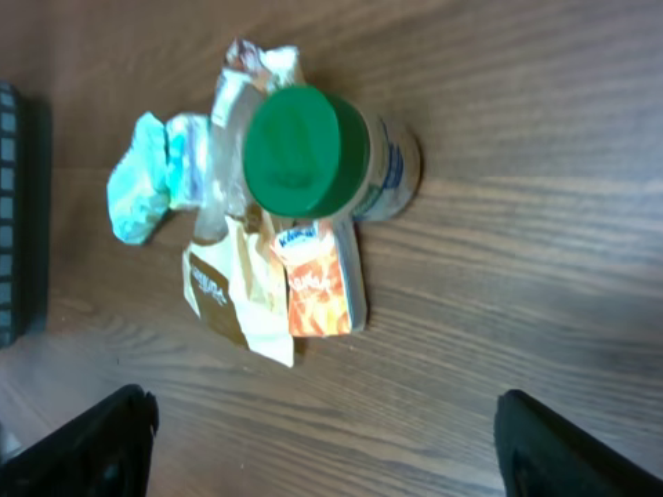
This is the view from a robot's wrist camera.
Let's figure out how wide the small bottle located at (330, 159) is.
2.2in.

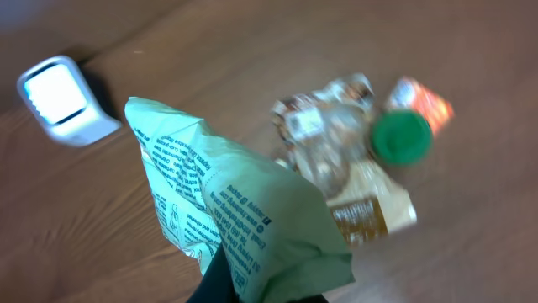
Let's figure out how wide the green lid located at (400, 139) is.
2.6in.

